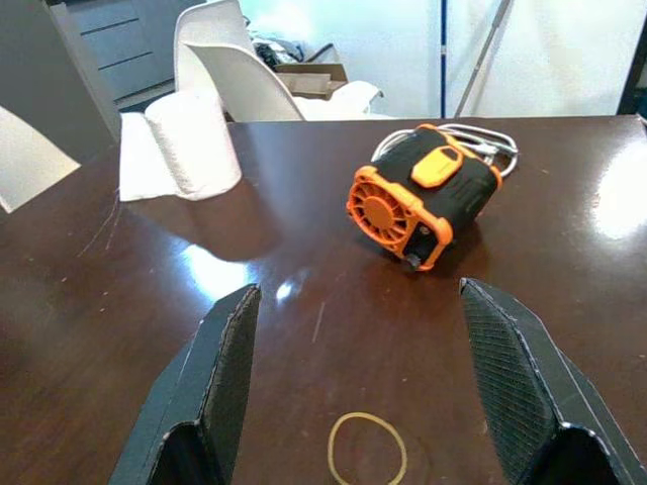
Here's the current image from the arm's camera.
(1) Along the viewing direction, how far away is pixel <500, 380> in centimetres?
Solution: Roughly 8.6 cm.
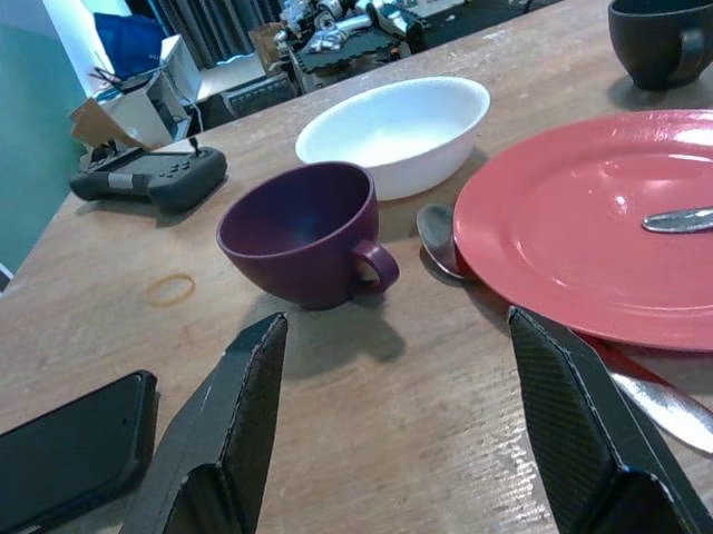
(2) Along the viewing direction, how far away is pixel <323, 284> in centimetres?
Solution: Roughly 24.7 cm.
